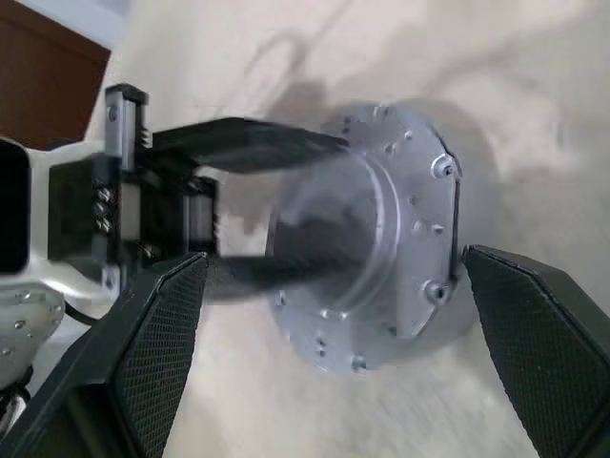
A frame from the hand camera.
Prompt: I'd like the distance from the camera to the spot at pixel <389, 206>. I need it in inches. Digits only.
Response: 5.3

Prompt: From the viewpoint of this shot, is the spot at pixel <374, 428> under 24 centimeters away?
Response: Yes

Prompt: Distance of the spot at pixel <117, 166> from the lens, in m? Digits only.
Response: 0.132

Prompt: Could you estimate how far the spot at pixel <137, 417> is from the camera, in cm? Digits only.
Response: 6.2

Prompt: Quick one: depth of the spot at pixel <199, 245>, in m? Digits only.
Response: 0.151

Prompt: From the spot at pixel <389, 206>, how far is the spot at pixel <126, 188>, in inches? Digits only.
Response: 3.7

